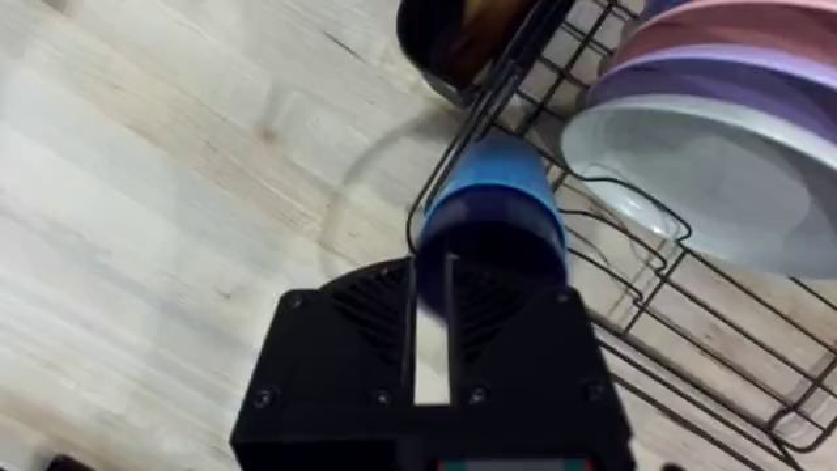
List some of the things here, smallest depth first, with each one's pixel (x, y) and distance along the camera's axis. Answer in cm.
- purple bowl: [802, 92]; 19.2 cm
- white bowl: [755, 189]; 26.7 cm
- black wire dish rack: [722, 366]; 38.7 cm

